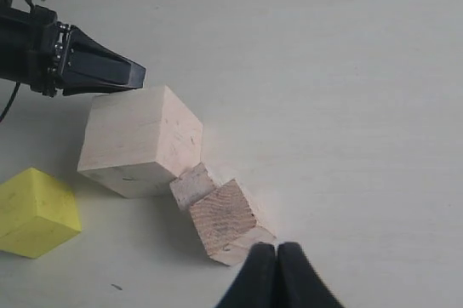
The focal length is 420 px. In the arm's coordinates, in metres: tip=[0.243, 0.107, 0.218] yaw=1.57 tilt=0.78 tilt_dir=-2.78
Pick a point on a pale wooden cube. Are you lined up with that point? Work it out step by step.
Pale wooden cube: at (142, 142)
Going straight down, the gripper lands at: (364, 303)
Error right in the image ≈ -0.176 m
Error up in the image ≈ 0.130 m
Image right, in the arm's axes = (cos(yaw), sin(yaw)) = (cos(1.57), sin(1.57)) = (0.001, 1.000)
Image up, in the arm's axes = (-sin(yaw), cos(yaw)) = (-1.000, 0.001)
Move = error right × image right + error up × image up = -0.176 × (0.001, 1.000) + 0.130 × (-1.000, 0.001) = (-0.130, -0.176) m
Goal = tip + move = (0.243, 0.107) + (-0.130, -0.176) = (0.113, -0.069) m
Length of the move = √((-0.130)² + (-0.176)²) = 0.219 m
Lined up (within 0.02 m)? 0.219 ≥ 0.02, so no
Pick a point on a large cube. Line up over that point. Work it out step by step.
Large cube: at (38, 210)
Going straight down, the gripper lands at: (364, 303)
Error right in the image ≈ -0.293 m
Error up in the image ≈ 0.080 m
Image right, in the arm's axes = (cos(yaw), sin(yaw)) = (cos(1.57), sin(1.57)) = (0.001, 1.000)
Image up, in the arm's axes = (-sin(yaw), cos(yaw)) = (-1.000, 0.001)
Move = error right × image right + error up × image up = -0.293 × (0.001, 1.000) + 0.080 × (-1.000, 0.001) = (-0.080, -0.293) m
Goal = tip + move = (0.243, 0.107) + (-0.080, -0.293) = (0.163, -0.186) m
Length of the move = √((-0.080)² + (-0.293)²) = 0.304 m
Lined up to begin with (within 0.02 m)? 0.304 ≥ 0.02, so no
